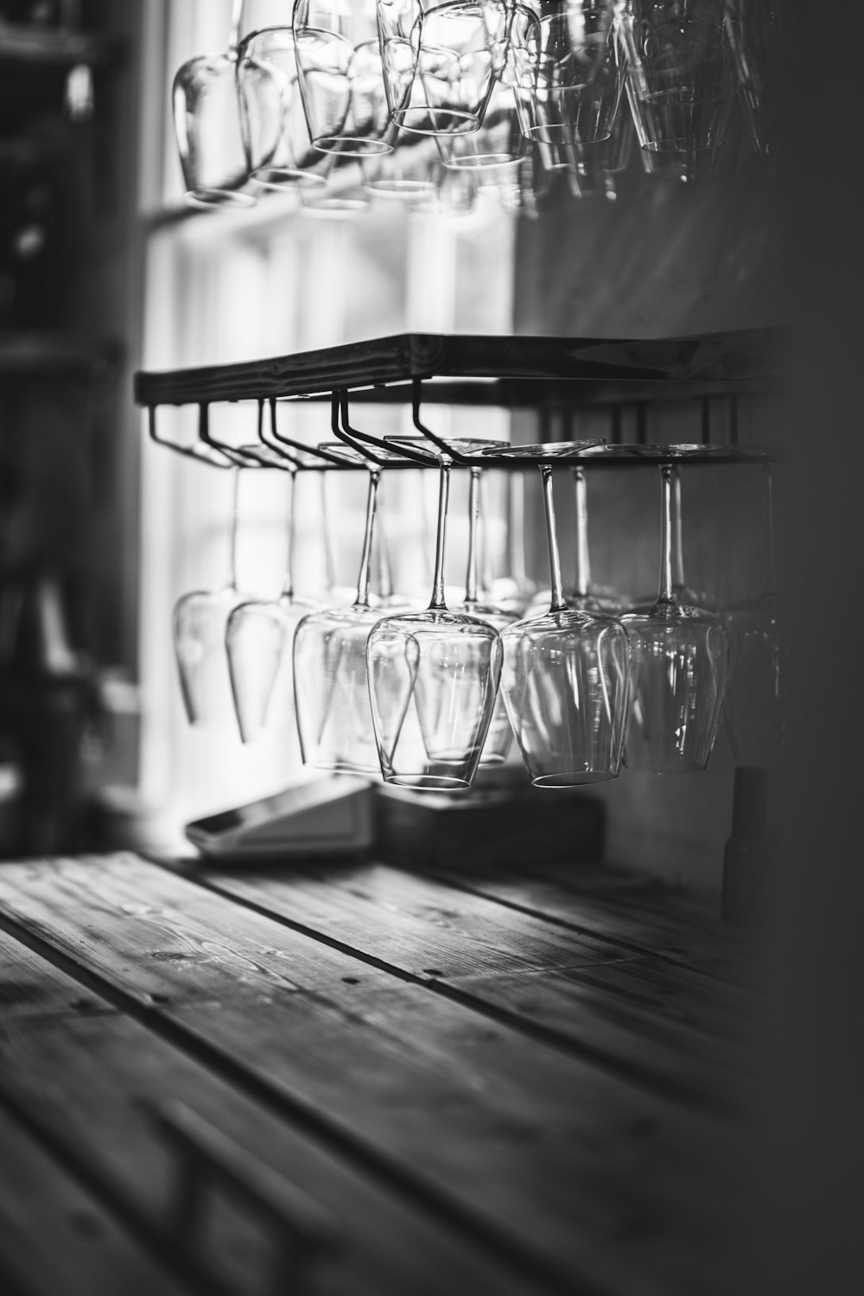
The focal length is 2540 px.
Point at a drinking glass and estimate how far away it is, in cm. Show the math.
Location: (434, 682)
Edges: (427, 788), (454, 443)
Size in the image = sqrt((454 - 427)^2 + (788 - 443)^2) = 346 px
Actual size: about 21.0 cm
Depth = focal length * actual size / size in the image = 2540 * 21.0 / 346 = 154.2 cm
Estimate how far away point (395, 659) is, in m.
1.54
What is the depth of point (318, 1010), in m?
1.53
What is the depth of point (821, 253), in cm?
121.8
